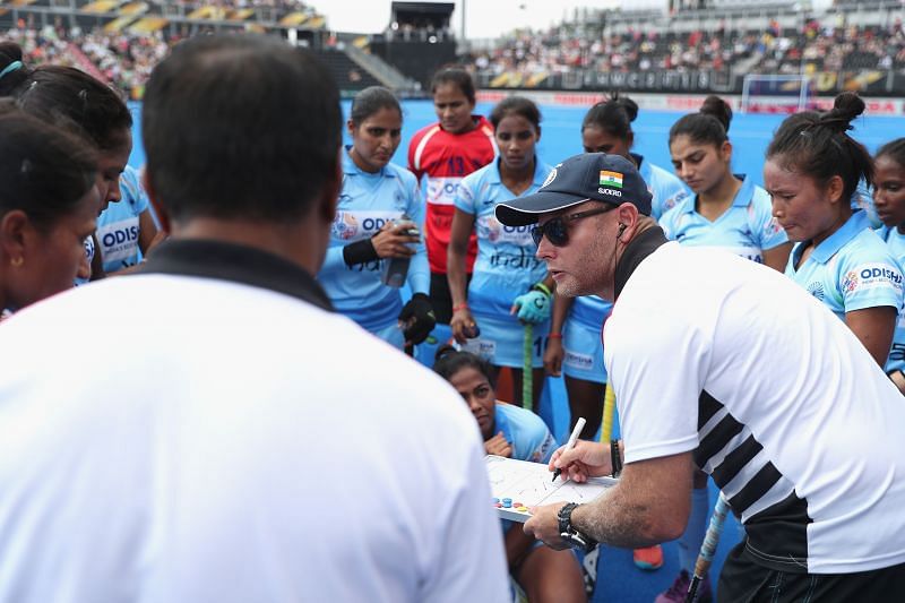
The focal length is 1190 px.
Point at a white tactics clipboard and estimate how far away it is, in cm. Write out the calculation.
Position in the image: (535, 487)
Endpoints: (490, 484), (618, 482)
Size in pixels = √((618 − 490)² + (484 − 482)²) = 128 px
Physical size ≈ 21.6 cm
Depth = focal length × physical size / size in pixels = 1190 × 21.6 / 128 = 200.8 cm
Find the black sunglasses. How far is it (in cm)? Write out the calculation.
Position in the image: (560, 227)
Endpoints: (532, 238), (614, 205)
Size in pixels = √((614 − 532)² + (238 − 205)²) = 88 px
Physical size ≈ 14.4 cm
Depth = focal length × physical size / size in pixels = 1190 × 14.4 / 88 = 194.7 cm
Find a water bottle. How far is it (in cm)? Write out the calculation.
Position in the image: (397, 264)
Endpoints: (390, 286), (408, 217)
Size in pixels = √((408 − 390)² + (286 − 217)²) = 71 px
Physical size ≈ 18.0 cm
Depth = focal length × physical size / size in pixels = 1190 × 18.0 / 71 = 301.7 cm
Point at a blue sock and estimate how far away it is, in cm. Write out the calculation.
Position in the image: (695, 530)
Endpoints: (686, 570), (704, 487)
Size in pixels = √((704 − 686)² + (570 − 487)²) = 85 px
Physical size ≈ 18.9 cm
Depth = focal length × physical size / size in pixels = 1190 × 18.9 / 85 = 264.6 cm
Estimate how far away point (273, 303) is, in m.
1.30
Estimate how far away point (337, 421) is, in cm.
127.5
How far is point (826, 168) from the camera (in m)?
2.23
